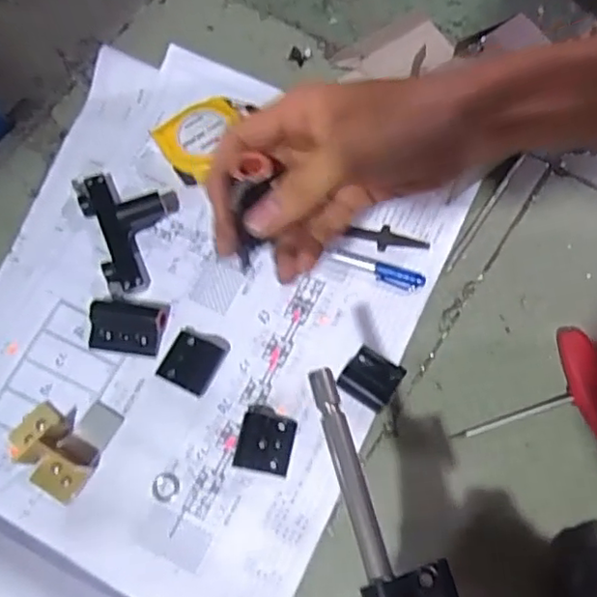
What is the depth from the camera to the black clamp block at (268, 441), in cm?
45.1
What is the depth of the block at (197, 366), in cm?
46.9
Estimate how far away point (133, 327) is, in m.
0.467
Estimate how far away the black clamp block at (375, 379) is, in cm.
46.8
